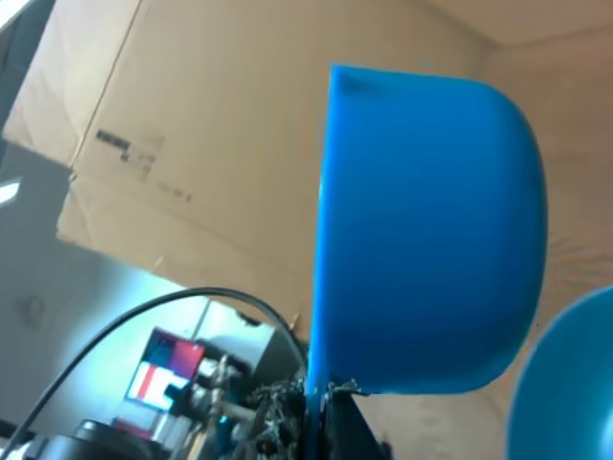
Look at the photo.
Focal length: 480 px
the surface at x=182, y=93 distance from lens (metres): 1.032
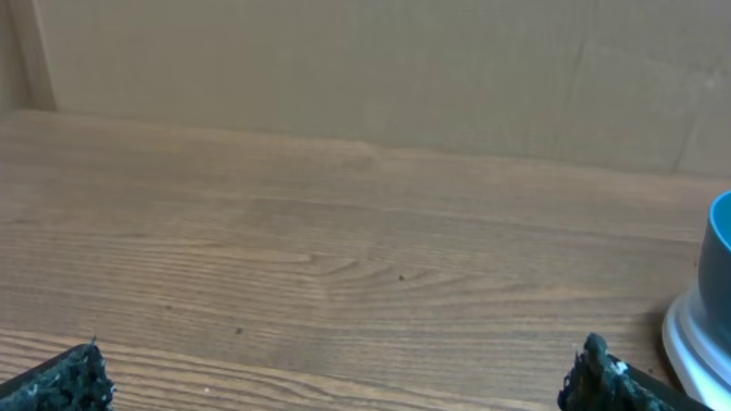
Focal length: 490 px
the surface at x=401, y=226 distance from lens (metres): 0.450
